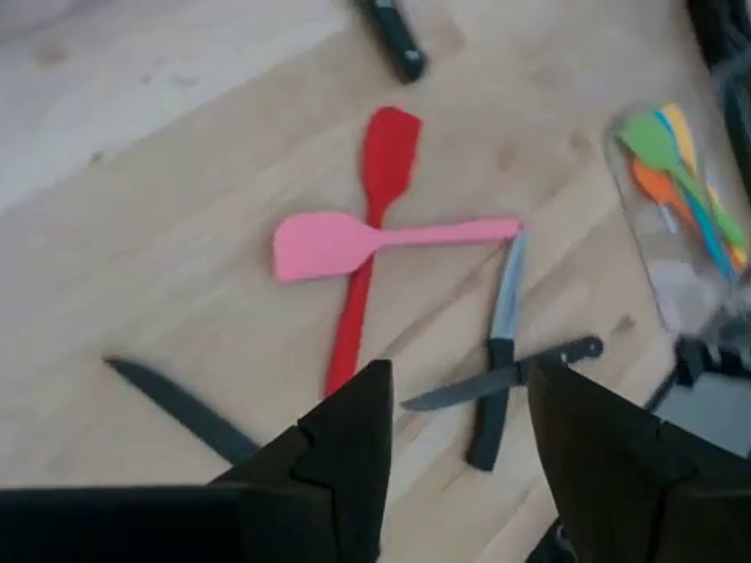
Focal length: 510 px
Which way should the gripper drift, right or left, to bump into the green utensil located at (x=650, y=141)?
right
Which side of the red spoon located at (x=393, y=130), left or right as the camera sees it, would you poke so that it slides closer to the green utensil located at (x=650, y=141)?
left
